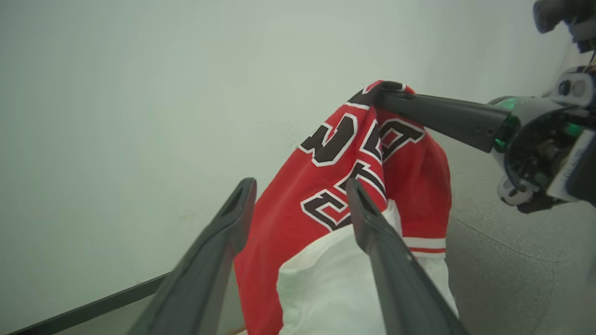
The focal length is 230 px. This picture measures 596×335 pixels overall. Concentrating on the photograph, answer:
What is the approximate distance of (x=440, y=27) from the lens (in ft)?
2.310

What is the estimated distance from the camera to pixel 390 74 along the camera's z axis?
69.5 centimetres

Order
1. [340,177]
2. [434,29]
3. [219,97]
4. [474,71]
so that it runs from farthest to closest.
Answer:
[474,71]
[434,29]
[219,97]
[340,177]

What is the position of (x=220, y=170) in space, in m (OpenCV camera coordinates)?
(-0.198, -0.018, 0.565)

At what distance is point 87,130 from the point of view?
390 millimetres

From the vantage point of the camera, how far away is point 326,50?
554 mm

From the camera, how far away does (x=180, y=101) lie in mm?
450

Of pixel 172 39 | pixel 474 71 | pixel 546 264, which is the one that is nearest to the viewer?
pixel 546 264

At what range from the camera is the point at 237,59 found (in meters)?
0.465

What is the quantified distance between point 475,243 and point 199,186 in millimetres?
579

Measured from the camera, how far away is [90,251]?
0.485 m

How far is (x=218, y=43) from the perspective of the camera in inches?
17.08

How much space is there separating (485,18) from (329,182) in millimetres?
1105

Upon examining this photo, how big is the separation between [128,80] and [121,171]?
0.183 m

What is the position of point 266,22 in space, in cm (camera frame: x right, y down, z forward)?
(-7.1, -32.2, 45.8)

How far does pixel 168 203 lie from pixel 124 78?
281mm

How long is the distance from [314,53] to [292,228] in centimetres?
50.7

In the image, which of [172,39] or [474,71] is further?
[474,71]

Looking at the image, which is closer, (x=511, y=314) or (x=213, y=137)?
(x=511, y=314)

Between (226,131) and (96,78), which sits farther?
(226,131)

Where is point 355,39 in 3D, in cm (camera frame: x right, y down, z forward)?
(14.6, -36.1, 58.1)

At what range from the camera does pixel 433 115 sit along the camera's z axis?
0.160m

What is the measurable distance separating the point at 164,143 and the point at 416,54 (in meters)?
0.781
